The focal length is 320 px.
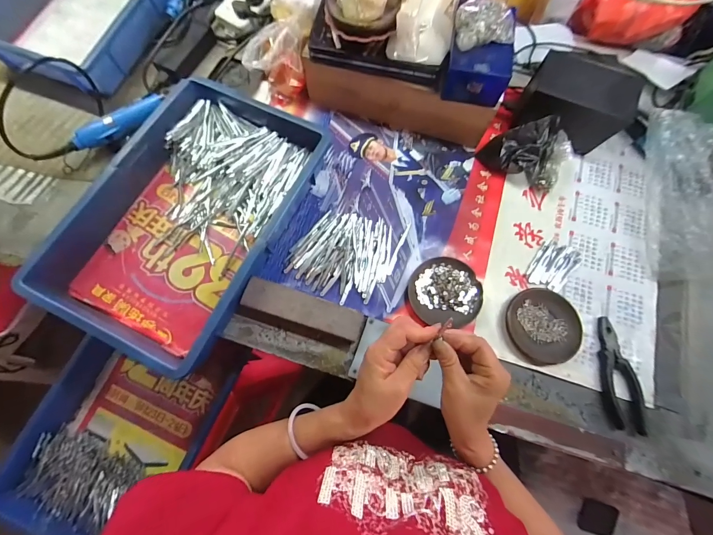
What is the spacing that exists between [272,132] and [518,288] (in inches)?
19.74

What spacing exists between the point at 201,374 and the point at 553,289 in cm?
67.7

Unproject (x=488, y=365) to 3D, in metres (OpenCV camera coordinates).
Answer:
(0.135, 0.100, 0.325)

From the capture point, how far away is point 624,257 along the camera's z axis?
0.544 meters

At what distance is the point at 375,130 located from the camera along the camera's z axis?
0.618m

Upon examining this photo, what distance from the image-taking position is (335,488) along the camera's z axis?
27.9 cm

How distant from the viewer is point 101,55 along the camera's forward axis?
1.881ft

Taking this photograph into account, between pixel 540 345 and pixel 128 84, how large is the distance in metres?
0.909

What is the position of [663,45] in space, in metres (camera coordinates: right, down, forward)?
(0.649, -0.468, 0.670)

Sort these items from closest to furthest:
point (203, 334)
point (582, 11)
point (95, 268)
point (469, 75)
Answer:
point (203, 334) → point (469, 75) → point (95, 268) → point (582, 11)

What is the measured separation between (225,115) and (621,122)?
687 millimetres

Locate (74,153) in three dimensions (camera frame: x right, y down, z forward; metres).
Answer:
(-0.496, -0.200, 0.557)

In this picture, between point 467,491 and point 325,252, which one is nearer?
point 467,491

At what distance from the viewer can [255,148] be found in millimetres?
556

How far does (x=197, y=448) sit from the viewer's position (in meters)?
0.564

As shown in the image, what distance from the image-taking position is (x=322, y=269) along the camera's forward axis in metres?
0.522

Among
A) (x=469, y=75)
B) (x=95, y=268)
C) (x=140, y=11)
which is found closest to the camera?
(x=469, y=75)

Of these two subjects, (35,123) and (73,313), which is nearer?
(73,313)

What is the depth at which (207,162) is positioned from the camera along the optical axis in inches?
21.63

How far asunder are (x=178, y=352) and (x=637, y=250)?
0.768m

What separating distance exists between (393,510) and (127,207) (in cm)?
59.8

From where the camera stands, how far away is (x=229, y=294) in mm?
440
